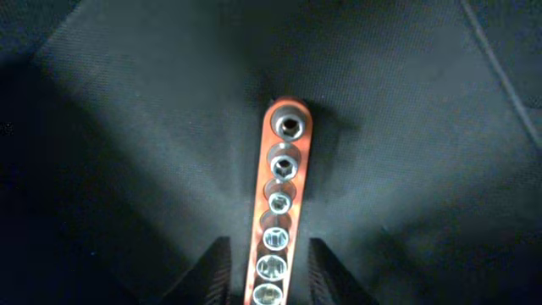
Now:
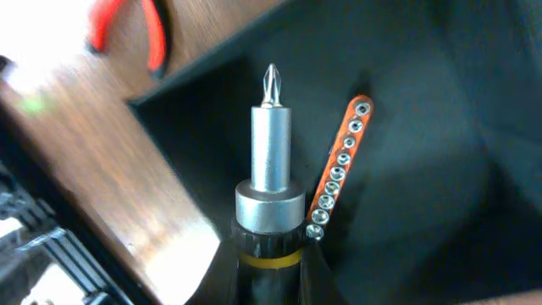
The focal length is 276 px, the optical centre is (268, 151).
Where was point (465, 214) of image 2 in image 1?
[518, 282]
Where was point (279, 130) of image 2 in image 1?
moved
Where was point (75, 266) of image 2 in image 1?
out of view
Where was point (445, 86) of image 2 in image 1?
[442, 55]
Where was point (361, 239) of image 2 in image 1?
out of view
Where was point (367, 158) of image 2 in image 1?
[325, 215]
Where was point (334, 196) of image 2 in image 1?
[276, 304]
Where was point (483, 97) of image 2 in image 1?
[523, 61]
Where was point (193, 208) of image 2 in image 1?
out of view
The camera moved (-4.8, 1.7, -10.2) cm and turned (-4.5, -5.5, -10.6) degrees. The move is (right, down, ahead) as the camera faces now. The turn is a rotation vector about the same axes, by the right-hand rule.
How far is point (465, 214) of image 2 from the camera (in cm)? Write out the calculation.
Same point in image 1: (518, 282)
Lens distortion: small
Without the rotation = (518, 282) rotated by (4.5, 5.5, 10.6) degrees = (529, 315)
Disparity in y = 315 − 214 = 101 px
Pixels from centre = 315 − 151 = 164 px
Depth = (focal length × move down − pixels from centre × move ahead) / disparity = (276 × 1.7 − 164 × (-10.2)) / 101 = (469.2 − (-1672.8)) / 101 = 2142 / 101 = 21.2 cm
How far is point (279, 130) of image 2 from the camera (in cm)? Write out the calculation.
Same point in image 1: it moved, so can't triangulate
Depth ≈ 6.9 cm
